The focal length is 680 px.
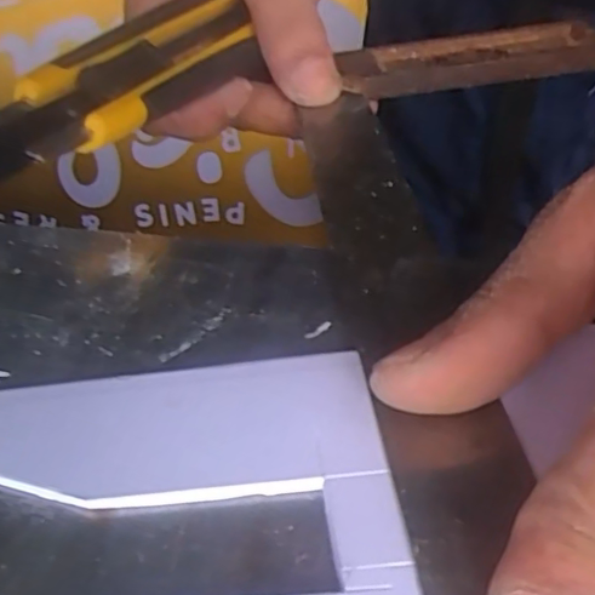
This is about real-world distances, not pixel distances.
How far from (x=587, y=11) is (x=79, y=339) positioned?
0.401m

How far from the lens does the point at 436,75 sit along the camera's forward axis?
0.252 meters

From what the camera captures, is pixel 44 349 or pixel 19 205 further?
pixel 19 205

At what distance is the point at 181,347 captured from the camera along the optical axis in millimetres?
162

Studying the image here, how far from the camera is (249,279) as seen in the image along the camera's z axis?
0.180 meters

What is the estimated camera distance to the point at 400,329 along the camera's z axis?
0.160 m

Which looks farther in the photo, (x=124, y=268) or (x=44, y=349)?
(x=124, y=268)

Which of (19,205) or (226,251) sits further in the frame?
(19,205)

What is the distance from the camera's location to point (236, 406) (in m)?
0.144

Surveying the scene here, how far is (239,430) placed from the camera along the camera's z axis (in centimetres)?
13.8

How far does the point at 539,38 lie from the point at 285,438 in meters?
0.202

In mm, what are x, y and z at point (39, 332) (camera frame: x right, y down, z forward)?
(-65, 9, 167)

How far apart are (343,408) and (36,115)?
0.380 ft

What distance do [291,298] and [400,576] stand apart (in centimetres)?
7.9

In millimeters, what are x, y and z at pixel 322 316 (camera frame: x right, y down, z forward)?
(6, 5, 167)

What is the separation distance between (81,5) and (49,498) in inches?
31.22

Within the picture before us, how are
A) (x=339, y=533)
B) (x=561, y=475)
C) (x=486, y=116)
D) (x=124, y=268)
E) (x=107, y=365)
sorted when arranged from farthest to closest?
(x=486, y=116) > (x=124, y=268) > (x=107, y=365) > (x=339, y=533) > (x=561, y=475)

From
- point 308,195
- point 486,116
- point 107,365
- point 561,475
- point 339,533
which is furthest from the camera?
point 308,195

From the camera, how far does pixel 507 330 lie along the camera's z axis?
13.0cm

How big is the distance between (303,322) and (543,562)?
3.22 inches

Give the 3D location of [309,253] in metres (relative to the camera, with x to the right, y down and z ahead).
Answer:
(0.003, -0.011, 0.187)

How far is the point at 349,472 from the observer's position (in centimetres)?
13.0

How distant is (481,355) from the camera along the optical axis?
5.05 inches
